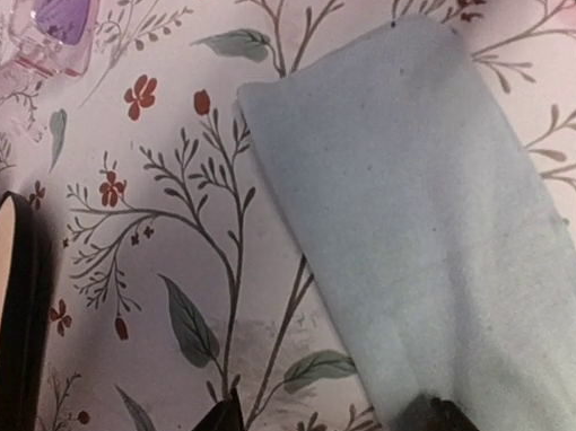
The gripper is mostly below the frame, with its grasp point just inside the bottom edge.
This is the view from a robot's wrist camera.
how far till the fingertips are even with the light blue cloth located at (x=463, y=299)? 1.7 cm.
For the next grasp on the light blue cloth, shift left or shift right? Right.
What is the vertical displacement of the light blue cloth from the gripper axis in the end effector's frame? 2.8 cm up.
